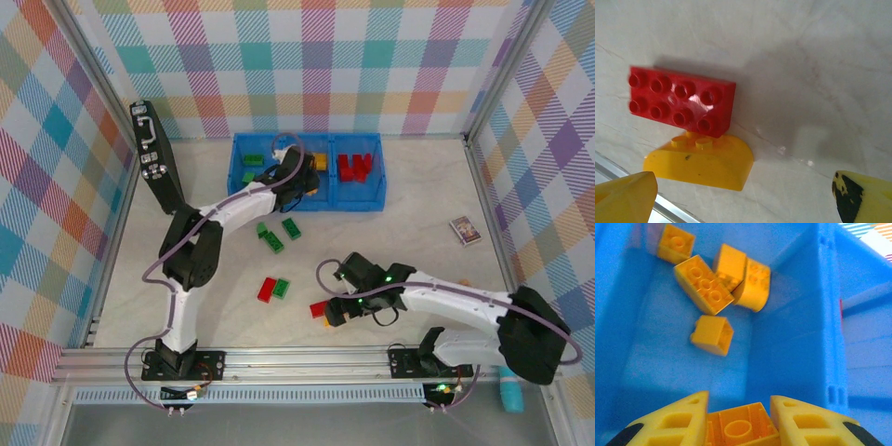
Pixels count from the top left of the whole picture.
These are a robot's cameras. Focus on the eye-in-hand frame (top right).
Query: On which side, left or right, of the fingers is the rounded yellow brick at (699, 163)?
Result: I'd say left.
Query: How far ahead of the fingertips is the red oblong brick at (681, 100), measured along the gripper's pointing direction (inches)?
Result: About 1.2 inches.
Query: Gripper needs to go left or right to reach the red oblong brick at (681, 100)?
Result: My answer: left.
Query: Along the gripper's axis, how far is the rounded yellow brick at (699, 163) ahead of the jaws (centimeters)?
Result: 0.9 centimeters or so.
